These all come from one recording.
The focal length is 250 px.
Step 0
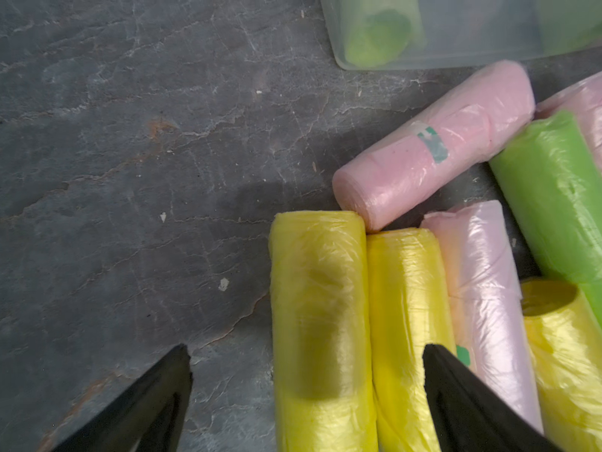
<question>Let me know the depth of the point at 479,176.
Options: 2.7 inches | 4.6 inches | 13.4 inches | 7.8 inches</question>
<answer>7.8 inches</answer>
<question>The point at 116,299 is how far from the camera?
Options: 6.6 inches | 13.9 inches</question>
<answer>6.6 inches</answer>
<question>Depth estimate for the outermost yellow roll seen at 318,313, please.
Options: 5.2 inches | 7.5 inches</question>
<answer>5.2 inches</answer>
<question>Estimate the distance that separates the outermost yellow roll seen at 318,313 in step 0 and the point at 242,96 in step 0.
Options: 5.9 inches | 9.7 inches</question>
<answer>5.9 inches</answer>
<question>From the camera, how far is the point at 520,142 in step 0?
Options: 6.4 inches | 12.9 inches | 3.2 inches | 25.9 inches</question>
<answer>6.4 inches</answer>
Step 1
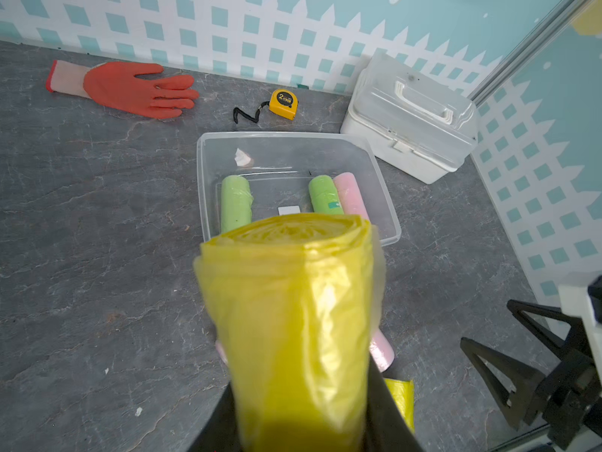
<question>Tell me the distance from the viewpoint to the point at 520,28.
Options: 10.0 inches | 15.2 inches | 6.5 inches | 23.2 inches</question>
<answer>23.2 inches</answer>
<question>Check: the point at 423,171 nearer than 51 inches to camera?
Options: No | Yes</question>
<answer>Yes</answer>
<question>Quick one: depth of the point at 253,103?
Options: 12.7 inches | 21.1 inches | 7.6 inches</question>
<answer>21.1 inches</answer>
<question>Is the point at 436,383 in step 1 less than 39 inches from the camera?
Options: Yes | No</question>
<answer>Yes</answer>
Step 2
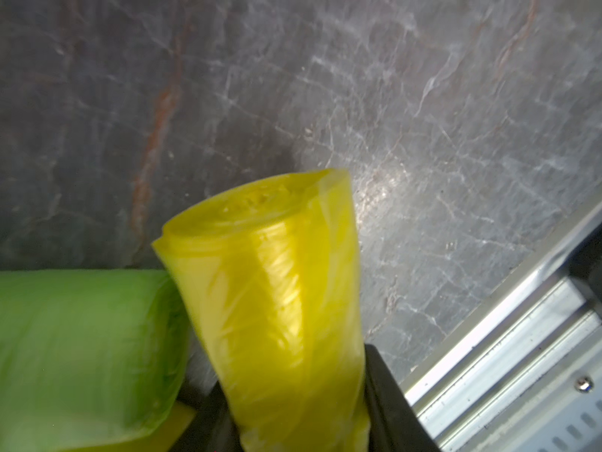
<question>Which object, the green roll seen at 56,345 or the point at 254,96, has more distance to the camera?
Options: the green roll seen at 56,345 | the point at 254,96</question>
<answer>the point at 254,96</answer>
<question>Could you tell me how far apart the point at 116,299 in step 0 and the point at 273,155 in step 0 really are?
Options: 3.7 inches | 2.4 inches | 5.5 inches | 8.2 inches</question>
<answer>5.5 inches</answer>
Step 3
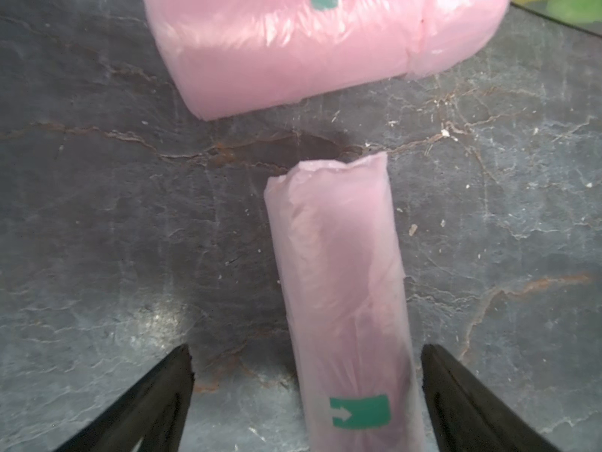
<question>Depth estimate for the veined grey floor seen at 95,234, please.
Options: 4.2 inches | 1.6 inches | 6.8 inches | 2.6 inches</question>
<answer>4.2 inches</answer>
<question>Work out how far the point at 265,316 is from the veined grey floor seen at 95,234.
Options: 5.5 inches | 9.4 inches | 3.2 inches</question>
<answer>3.2 inches</answer>
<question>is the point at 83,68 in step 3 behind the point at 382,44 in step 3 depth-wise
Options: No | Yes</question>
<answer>Yes</answer>
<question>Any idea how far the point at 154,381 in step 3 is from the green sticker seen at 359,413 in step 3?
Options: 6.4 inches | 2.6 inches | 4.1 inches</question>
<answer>2.6 inches</answer>
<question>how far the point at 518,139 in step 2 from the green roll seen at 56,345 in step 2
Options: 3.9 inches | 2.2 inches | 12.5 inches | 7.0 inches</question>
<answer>7.0 inches</answer>
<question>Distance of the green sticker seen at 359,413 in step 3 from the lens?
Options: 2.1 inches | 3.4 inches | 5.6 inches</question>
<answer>3.4 inches</answer>
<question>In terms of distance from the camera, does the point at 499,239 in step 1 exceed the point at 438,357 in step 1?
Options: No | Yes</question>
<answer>Yes</answer>
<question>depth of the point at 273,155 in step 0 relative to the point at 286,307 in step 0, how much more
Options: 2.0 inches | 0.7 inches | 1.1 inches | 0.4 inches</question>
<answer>2.0 inches</answer>
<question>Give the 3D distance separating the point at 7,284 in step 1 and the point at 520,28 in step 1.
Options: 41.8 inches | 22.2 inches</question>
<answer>41.8 inches</answer>
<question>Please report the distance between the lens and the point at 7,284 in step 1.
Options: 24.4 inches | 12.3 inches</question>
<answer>12.3 inches</answer>
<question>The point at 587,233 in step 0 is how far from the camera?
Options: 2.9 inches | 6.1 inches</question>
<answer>6.1 inches</answer>
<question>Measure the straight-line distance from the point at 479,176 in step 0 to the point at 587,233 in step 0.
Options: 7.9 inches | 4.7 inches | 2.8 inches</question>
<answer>2.8 inches</answer>
